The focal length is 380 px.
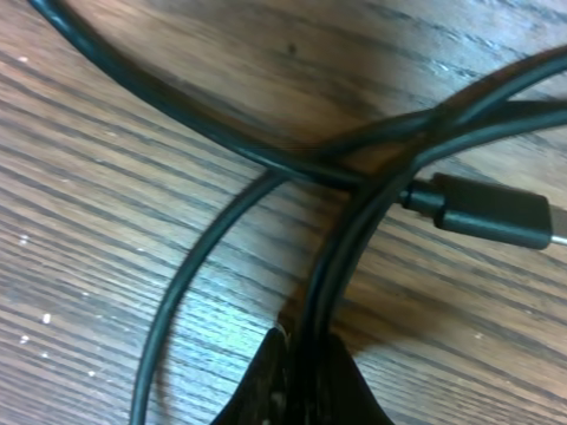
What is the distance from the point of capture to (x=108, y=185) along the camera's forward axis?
94 mm

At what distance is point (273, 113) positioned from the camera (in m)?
0.08

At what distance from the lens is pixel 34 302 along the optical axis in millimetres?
108

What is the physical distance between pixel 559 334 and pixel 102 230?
0.374 ft

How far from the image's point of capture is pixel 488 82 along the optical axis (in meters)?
0.07

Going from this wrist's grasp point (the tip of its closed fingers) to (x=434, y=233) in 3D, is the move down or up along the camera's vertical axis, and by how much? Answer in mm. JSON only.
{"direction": "up", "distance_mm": 30}

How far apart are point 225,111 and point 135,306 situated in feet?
0.18

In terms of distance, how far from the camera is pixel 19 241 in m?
0.10

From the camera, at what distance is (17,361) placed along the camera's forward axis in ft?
0.38

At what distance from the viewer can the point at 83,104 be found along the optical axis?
8.8 centimetres

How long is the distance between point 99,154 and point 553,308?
112 mm

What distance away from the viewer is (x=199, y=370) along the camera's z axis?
106 millimetres

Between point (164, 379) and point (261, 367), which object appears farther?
point (164, 379)

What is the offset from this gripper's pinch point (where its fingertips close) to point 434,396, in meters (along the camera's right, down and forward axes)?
(0.031, 0.014, 0.003)

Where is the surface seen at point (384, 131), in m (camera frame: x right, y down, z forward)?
(0.021, -0.017, 0.079)

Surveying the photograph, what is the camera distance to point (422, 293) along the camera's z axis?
89mm

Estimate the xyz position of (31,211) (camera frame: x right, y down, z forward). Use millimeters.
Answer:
(-62, 0, 99)

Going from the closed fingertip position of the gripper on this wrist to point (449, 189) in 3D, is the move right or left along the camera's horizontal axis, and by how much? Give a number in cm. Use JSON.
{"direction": "right", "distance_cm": 2.7}

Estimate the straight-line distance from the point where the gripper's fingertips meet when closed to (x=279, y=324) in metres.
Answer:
0.01

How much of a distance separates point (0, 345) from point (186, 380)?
54 mm

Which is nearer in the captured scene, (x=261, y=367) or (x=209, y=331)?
(x=261, y=367)

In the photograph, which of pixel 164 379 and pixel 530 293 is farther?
pixel 164 379

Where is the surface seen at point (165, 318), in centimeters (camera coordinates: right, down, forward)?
(-3.0, 2.7, 10.2)

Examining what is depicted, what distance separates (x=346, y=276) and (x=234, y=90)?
0.05m

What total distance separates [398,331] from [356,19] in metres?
0.07
